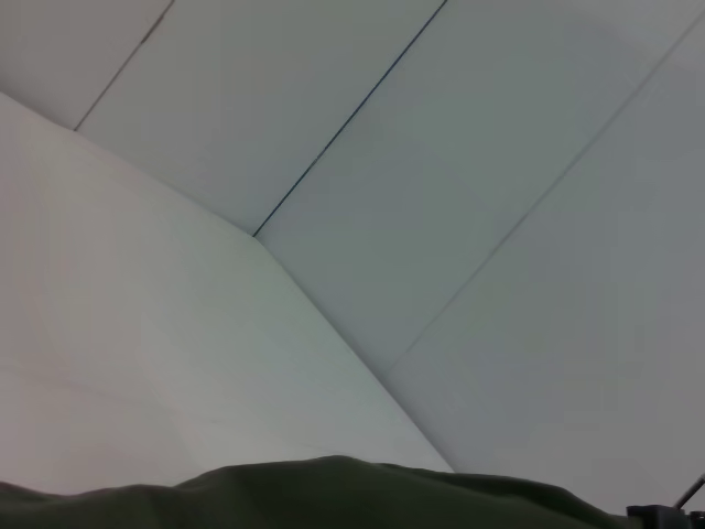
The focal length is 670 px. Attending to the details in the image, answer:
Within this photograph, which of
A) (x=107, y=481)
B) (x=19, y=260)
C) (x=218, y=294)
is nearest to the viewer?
(x=107, y=481)

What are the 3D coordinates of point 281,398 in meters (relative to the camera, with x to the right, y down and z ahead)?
(-0.061, 0.123, 0.636)

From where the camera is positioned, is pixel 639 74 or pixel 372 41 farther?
pixel 372 41

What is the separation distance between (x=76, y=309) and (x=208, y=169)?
0.620 m

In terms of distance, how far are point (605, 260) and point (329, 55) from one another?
534 millimetres

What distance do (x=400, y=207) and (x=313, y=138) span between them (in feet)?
0.698

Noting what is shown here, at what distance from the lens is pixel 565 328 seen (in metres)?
0.874

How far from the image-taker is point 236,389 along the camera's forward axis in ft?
1.895

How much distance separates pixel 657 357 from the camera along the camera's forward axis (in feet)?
2.634

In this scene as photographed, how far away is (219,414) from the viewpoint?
1.680ft

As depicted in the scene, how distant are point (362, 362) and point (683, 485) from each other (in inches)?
17.91

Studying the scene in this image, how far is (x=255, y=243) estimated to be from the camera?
3.869ft

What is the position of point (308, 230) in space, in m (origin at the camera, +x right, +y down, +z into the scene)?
(-0.064, -0.067, 1.169)

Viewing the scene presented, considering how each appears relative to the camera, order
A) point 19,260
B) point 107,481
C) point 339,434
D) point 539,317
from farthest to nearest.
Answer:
point 539,317, point 339,434, point 19,260, point 107,481

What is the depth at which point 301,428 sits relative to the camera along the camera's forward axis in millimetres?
611

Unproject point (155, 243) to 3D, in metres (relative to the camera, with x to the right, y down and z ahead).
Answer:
(-0.215, -0.029, 0.765)

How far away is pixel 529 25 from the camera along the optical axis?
1049 millimetres

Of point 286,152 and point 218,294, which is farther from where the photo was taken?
point 286,152

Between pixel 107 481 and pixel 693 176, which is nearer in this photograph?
pixel 107 481

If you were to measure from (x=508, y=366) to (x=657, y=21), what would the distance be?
1.720 ft

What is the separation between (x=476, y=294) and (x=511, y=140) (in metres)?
0.242

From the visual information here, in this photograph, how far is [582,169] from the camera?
0.937 meters

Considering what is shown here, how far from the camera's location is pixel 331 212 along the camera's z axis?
1155 mm
